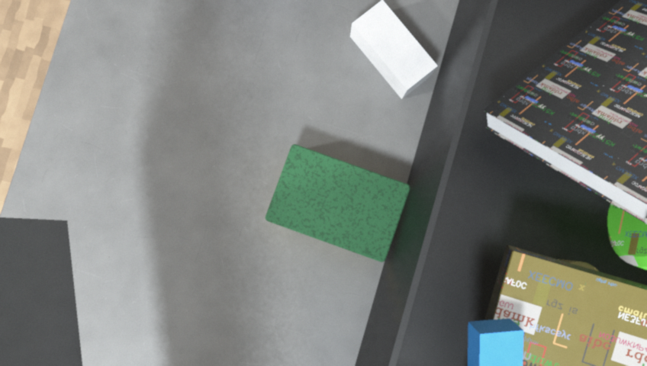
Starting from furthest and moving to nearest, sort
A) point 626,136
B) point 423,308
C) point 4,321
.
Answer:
point 423,308
point 626,136
point 4,321

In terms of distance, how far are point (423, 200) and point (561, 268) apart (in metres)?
0.12

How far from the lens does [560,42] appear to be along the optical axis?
0.54m

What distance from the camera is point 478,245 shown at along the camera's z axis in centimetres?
52.3

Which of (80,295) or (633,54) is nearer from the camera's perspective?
(633,54)

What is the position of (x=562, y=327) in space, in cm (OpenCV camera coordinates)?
(18.3, 11.0, 42.3)

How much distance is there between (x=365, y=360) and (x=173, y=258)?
7.98 inches

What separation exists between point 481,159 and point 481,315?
0.15m

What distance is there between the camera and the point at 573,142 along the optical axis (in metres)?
0.41

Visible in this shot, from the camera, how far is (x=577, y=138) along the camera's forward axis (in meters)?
0.41

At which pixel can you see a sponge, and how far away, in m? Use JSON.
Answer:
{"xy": [337, 203], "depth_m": 0.489}

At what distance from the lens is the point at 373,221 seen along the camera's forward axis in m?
0.49

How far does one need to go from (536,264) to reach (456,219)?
0.11 metres

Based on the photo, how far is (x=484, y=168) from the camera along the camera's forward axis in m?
0.53

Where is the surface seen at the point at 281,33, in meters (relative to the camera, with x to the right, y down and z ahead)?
(-0.042, -0.147, 0.544)

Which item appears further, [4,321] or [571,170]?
[571,170]

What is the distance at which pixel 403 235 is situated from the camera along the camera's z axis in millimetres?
449

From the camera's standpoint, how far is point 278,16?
0.55 meters
